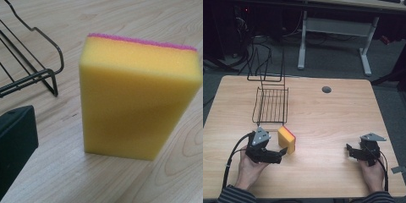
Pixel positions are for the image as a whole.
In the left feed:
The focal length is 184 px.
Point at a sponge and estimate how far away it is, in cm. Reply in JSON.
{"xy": [136, 95], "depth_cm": 11.1}
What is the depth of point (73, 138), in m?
0.188
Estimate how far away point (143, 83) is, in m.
0.104
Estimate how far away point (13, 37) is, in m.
0.292
